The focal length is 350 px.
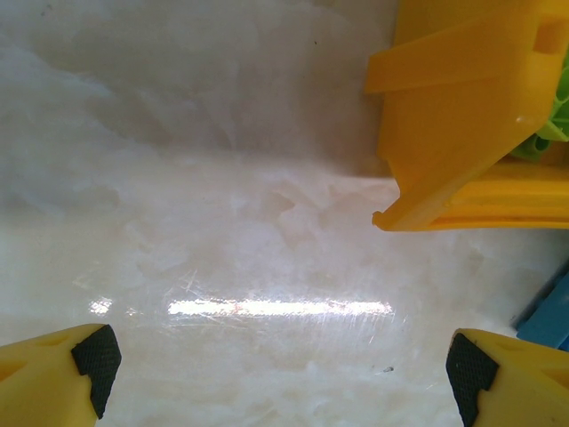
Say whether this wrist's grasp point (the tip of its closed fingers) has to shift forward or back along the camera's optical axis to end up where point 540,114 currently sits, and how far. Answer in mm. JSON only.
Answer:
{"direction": "back", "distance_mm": 21}

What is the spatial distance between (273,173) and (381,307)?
0.286 feet

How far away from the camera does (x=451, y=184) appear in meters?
0.095

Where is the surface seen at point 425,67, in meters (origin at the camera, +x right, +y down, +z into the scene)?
(0.043, -0.043, 0.101)

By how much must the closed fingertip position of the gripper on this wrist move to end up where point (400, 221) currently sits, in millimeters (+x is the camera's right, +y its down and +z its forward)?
(40, -33, 25)

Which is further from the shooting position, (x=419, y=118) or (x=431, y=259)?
(x=431, y=259)

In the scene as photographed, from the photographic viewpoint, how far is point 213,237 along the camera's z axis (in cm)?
14.5

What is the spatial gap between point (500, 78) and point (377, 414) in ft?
0.593

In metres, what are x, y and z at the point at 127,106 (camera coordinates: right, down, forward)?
(-0.055, -0.040, 0.126)

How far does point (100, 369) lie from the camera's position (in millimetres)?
87

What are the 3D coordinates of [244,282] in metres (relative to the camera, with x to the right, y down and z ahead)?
(-0.015, 0.029, 0.153)

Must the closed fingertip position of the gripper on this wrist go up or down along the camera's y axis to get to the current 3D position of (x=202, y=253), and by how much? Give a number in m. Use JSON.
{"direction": "up", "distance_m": 0.019}

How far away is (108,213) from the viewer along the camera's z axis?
133 millimetres

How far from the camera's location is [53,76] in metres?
0.118

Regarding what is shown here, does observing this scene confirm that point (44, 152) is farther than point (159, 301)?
No

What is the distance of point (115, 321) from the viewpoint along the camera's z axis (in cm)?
14.5

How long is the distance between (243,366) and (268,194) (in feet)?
0.271

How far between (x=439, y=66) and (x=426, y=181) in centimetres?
3.2

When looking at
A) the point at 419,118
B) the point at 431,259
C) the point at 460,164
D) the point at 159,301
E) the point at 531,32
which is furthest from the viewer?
the point at 431,259

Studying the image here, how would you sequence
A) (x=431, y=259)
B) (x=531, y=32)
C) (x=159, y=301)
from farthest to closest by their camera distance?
(x=431, y=259) > (x=159, y=301) > (x=531, y=32)

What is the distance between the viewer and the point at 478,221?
0.422 feet

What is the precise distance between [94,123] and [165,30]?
1.63 inches

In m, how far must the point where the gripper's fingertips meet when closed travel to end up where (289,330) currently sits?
0.073

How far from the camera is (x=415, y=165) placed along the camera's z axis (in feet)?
0.375

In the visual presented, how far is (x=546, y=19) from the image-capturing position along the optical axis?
6.8 cm

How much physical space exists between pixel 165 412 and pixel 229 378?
0.108 ft
